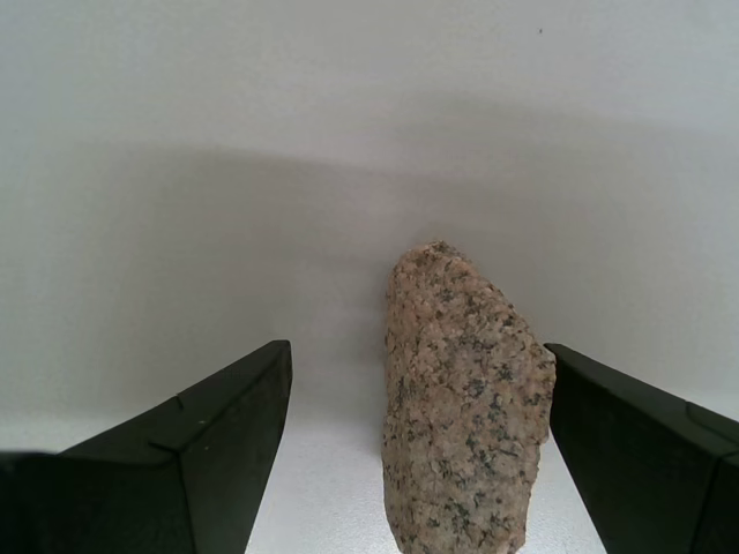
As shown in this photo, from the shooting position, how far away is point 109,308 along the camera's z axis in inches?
4.59

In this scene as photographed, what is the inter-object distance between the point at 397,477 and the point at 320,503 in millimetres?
32

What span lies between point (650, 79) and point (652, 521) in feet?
0.395

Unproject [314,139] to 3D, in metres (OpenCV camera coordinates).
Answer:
(-0.017, -0.037, 0.121)

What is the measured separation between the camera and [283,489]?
0.118 m

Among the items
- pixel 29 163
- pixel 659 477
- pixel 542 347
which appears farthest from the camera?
pixel 29 163

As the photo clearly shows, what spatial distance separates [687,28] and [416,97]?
0.280ft

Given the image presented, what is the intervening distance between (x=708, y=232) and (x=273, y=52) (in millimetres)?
134

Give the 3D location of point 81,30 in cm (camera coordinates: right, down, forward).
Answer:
(-7.9, -6.6, 11.9)

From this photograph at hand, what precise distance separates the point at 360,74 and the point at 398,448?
0.318ft

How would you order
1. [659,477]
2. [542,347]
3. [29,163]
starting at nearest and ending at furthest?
1. [659,477]
2. [542,347]
3. [29,163]

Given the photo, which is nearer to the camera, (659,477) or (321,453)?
(659,477)

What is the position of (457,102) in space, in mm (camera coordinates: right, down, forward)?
(22, -49, 125)

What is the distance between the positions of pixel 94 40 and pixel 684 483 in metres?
0.160

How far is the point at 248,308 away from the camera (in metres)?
0.119

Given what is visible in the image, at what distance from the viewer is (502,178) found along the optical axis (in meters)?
0.126

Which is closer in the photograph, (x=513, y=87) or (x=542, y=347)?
(x=542, y=347)

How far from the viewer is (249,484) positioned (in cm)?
8.1

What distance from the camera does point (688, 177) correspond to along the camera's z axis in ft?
0.429

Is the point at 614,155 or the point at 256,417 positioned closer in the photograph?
the point at 256,417

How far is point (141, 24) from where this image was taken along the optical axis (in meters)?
0.120

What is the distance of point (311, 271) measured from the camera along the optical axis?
0.120 metres

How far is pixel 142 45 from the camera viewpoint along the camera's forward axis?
0.394 ft
